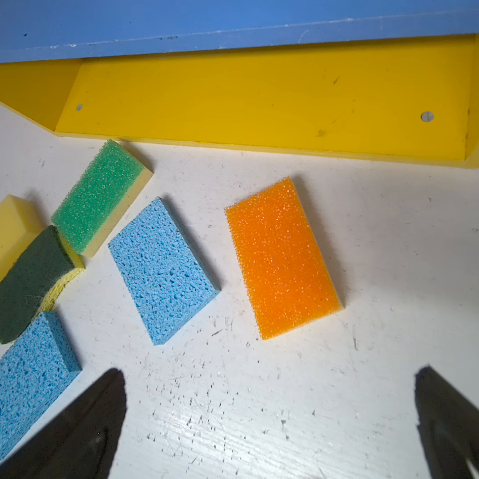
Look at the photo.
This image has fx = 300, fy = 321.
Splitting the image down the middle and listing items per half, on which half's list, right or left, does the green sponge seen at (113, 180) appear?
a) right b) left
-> b) left
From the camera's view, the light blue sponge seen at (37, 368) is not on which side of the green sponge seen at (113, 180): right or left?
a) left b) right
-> b) right
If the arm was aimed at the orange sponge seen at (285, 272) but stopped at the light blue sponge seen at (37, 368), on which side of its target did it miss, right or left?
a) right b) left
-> b) left
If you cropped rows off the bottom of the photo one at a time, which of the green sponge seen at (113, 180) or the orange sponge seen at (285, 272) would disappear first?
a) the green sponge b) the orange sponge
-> b) the orange sponge
